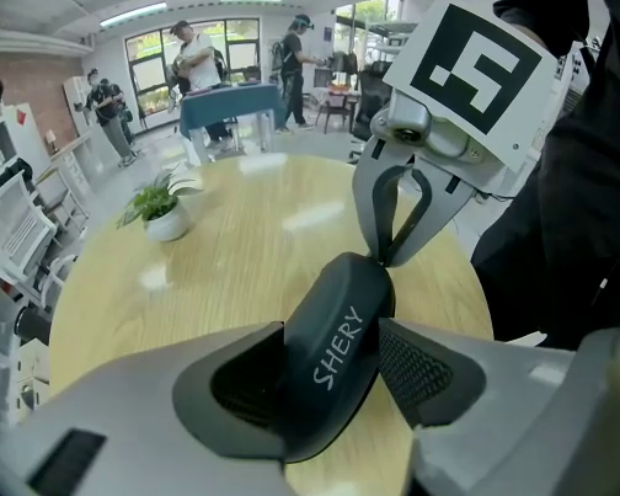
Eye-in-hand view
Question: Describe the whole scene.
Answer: Two grippers meet over a round, light wooden table, with a long dark object between the jaws of the nearer one. A small green plant in a white pot also sits on the table. Behind it is a bright room with windows, chairs, a table with a blue cover and several people standing.

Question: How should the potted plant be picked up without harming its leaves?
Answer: Grip the pot and keep it upright

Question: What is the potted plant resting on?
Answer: The round wooden table

Question: How far is the case at [338, 345] from where the picture was taken? No need to be exact. Write numbers in words.
Answer: four inches

Question: Compute the depth of point [261, 166] in camera coordinates. No need to be exact. Write numbers in words.
Answer: fourteen inches

